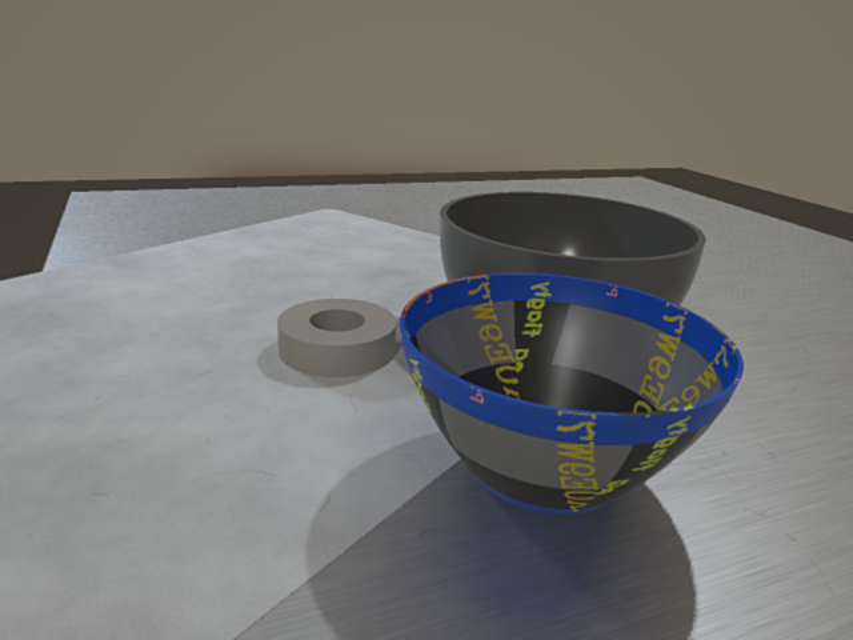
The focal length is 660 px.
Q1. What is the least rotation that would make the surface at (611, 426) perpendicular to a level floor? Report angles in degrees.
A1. 10

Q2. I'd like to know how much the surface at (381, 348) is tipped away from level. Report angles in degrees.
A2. 90

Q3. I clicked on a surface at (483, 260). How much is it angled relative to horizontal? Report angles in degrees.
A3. 86

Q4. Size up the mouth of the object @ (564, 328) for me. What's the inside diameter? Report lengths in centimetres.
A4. 13.0

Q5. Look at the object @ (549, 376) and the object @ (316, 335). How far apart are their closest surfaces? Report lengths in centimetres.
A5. 5.9

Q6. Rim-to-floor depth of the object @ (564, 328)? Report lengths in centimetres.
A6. 6.0

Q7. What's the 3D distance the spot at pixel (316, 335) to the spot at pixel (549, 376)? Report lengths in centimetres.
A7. 12.6

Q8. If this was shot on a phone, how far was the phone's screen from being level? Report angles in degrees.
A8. 67

